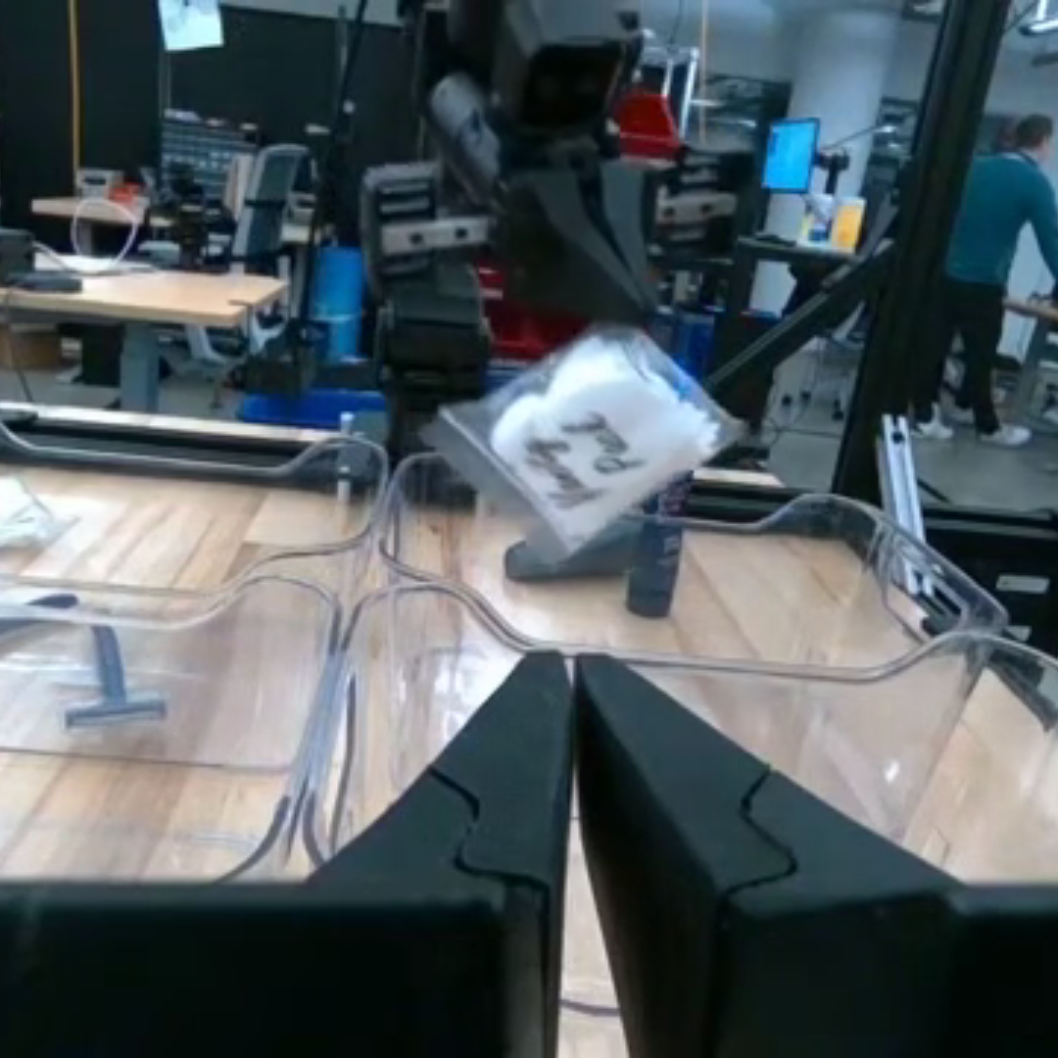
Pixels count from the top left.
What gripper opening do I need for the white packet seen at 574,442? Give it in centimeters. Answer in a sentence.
The white packet seen at 574,442 is roughly 9.7 cm across.
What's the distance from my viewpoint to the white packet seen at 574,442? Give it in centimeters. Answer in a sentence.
The distance from the camera to the white packet seen at 574,442 comes out to 38.9 cm.
